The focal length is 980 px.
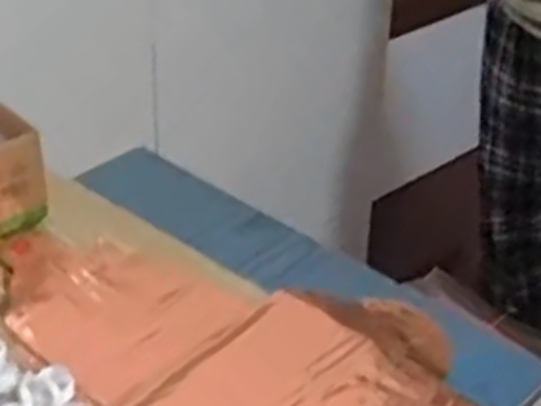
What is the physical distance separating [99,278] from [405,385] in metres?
0.214

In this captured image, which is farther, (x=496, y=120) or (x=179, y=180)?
(x=496, y=120)

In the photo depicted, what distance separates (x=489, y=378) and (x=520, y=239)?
29.69 inches

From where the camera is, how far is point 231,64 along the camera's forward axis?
1.431m

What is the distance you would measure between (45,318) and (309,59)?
926 mm

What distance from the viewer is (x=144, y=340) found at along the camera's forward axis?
0.616 m

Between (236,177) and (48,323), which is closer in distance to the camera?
(48,323)

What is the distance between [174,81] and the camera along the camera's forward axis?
1416 mm

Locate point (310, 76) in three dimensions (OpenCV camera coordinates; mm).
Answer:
(61, -192, 1498)

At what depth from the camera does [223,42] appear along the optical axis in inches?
55.27

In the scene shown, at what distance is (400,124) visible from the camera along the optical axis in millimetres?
1662

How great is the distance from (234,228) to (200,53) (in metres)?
0.703

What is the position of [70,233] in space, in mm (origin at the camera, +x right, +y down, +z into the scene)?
(-143, 22, 705)

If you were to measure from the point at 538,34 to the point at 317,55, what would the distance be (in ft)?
1.496

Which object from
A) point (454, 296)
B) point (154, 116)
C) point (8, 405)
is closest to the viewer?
point (8, 405)

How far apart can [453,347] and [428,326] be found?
2.2cm

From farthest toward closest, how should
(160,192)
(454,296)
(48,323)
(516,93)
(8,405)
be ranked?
(516,93)
(454,296)
(160,192)
(48,323)
(8,405)

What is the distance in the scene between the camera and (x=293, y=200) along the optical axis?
1.547 m

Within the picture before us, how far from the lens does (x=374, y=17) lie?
4.937ft

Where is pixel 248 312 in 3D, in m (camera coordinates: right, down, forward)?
(-0.014, 0.071, 0.637)

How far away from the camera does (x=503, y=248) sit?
1.362 m

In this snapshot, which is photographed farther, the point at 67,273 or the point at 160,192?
the point at 160,192

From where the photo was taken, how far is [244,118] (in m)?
1.462
